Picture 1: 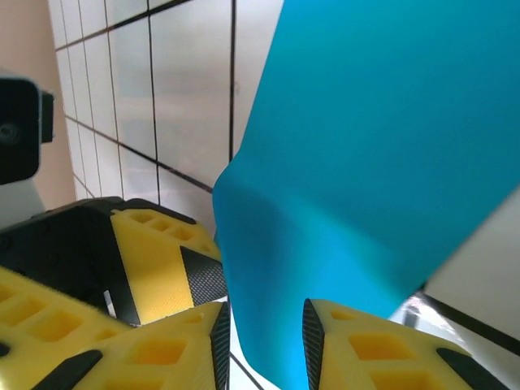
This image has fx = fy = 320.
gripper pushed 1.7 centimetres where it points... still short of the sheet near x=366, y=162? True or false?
true
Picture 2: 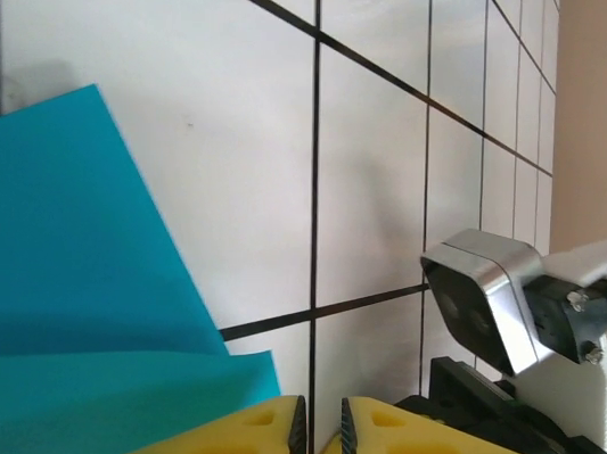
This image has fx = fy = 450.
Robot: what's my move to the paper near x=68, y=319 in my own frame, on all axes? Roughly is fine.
Should be 5 centimetres left, 2 centimetres up and 1 centimetre forward.
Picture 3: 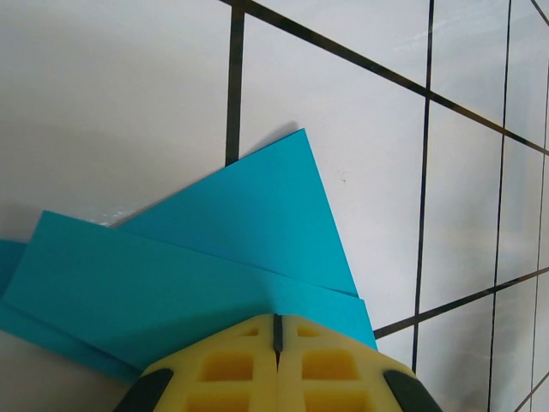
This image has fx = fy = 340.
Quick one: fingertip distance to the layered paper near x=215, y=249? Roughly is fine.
Roughly 3 centimetres.
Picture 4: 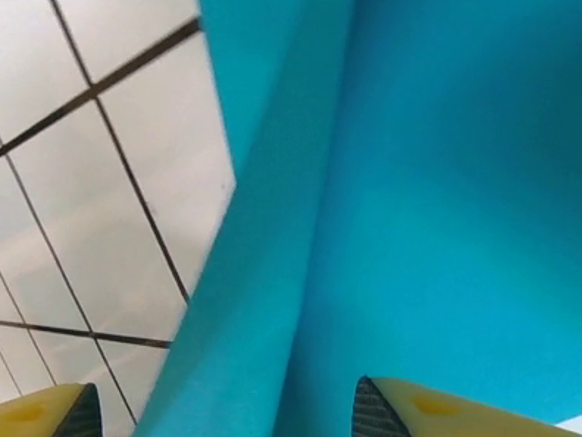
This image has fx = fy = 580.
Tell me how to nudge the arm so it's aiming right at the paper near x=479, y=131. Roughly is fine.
The move is 5 centimetres right and 4 centimetres up.
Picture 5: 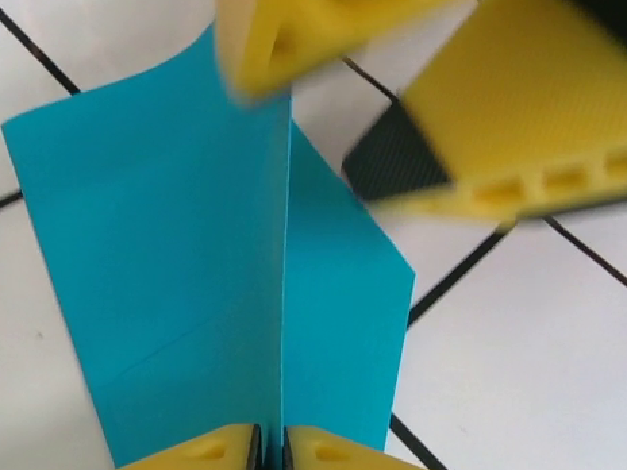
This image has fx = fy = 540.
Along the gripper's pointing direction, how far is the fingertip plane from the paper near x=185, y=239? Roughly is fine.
7 centimetres ahead.
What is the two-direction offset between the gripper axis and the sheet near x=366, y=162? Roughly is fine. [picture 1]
Shift it 3 centimetres right and 4 centimetres up.
